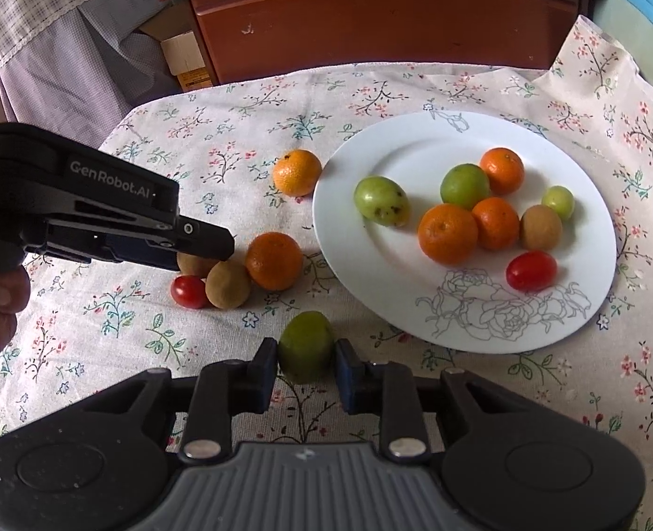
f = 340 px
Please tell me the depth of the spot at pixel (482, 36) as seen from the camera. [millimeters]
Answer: 281 millimeters
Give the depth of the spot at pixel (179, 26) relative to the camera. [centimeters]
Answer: 50.6 centimeters
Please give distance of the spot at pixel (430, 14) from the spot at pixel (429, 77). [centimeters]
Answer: 7.2 centimeters
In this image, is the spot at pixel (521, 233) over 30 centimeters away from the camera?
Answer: Nope
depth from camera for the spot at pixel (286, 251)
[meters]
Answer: 0.190 meters
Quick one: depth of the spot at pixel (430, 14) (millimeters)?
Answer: 276 millimeters
